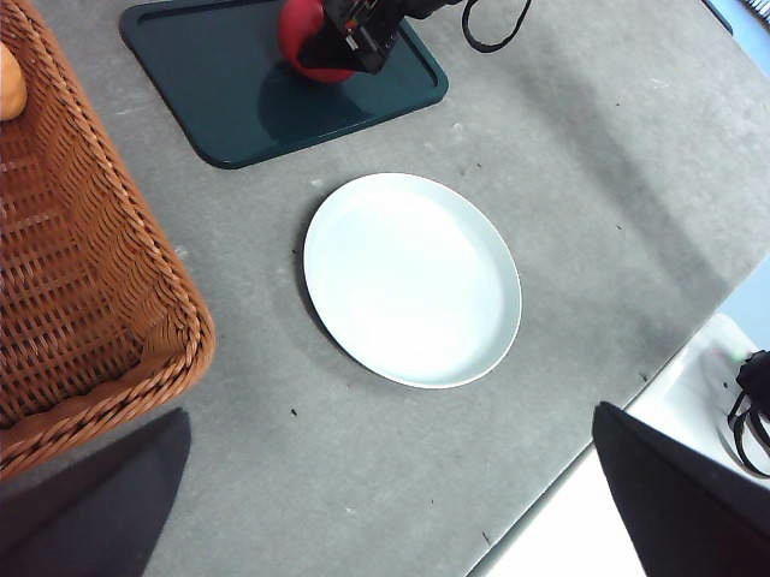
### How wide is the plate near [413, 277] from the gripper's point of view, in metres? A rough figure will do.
Measured across, the plate near [413, 277] comes to 0.19 metres.

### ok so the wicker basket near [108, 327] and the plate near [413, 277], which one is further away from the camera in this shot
Of the wicker basket near [108, 327] and the plate near [413, 277], the more distant from the viewpoint is the plate.

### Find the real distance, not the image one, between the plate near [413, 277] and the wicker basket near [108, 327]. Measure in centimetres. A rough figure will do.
The straight-line distance between the plate near [413, 277] and the wicker basket near [108, 327] is 22 centimetres.

